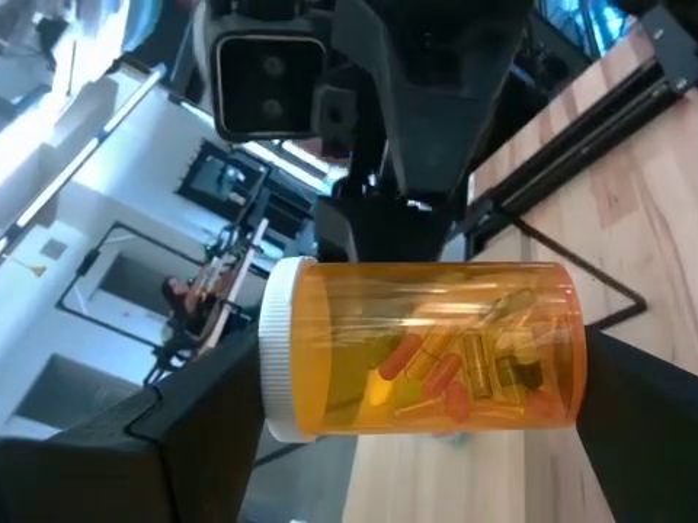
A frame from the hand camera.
The depth of the spot at pixel x=144, y=35 exceeds that of the spot at pixel x=663, y=302 by 4.31 m.
The spot at pixel x=288, y=164 lies at roughly 4.65 m from the camera.
The camera sees the spot at pixel x=490, y=459 at a depth of 0.27 m.
Relative to the camera, the spot at pixel x=192, y=337 sits at a depth of 3.44 m.
The spot at pixel x=48, y=180 appears at a camera distance of 4.18 m.
A string stretched from the spot at pixel x=192, y=337 to the spot at pixel x=288, y=164 would measure 2.00 m.
The range from the camera to the spot at pixel x=105, y=278 is 4.04 m.
The distance separating the spot at pixel x=663, y=302 and the spot at pixel x=144, y=35 is roughly 5.36 m.
